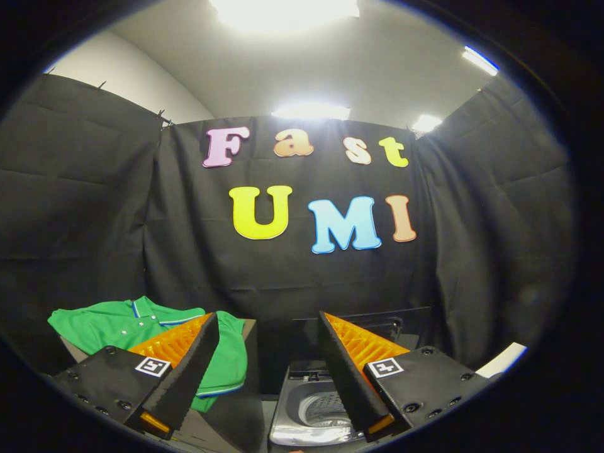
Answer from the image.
<question>What's the distance to the green polo shirt at (117, 328) from the camera position? (Unit: inches) Digits only.</question>
<answer>8.7</answer>
<question>What's the depth to the spot at pixel (150, 313)? (Unit: inches) Digits only.</question>
<answer>12.6</answer>
<question>Which is the far one, the spot at pixel (246, 124) or the spot at pixel (221, 100)?</question>
<answer>spot at pixel (221, 100)</answer>
<question>From the spot at pixel (221, 100), how far is the green polo shirt at (117, 328)? (Unit: inches) Digits only.</question>
<answer>118.5</answer>
